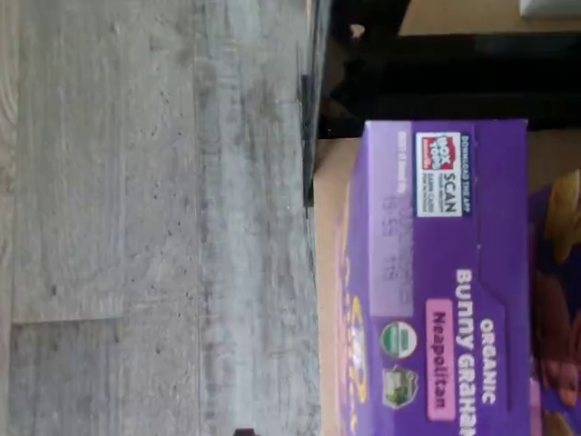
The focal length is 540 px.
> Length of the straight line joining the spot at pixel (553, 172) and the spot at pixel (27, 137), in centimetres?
39.5
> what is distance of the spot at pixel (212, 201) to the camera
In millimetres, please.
437
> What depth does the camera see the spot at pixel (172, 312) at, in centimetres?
42.1
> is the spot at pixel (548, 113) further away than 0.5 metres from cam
No.
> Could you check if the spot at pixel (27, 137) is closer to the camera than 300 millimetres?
No.
